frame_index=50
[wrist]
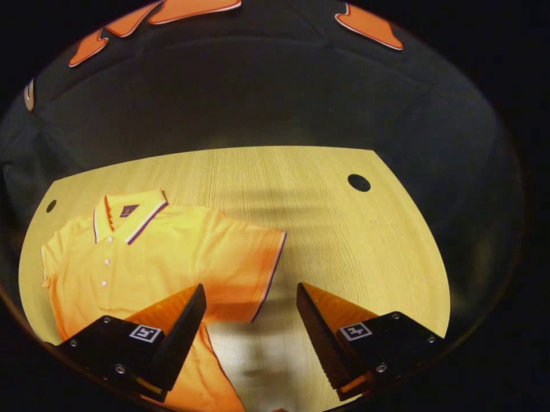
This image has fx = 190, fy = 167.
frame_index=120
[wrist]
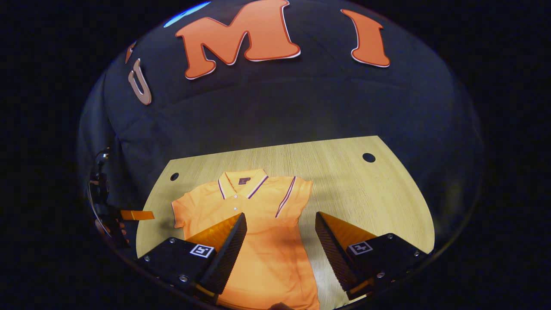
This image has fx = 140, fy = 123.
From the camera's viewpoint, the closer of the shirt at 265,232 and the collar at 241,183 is the shirt.
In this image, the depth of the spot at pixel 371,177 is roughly 371 millimeters.
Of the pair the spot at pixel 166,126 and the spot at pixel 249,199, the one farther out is the spot at pixel 166,126.
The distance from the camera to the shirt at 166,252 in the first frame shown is 220 millimeters.
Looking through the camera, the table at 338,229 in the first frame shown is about 280 millimeters away.
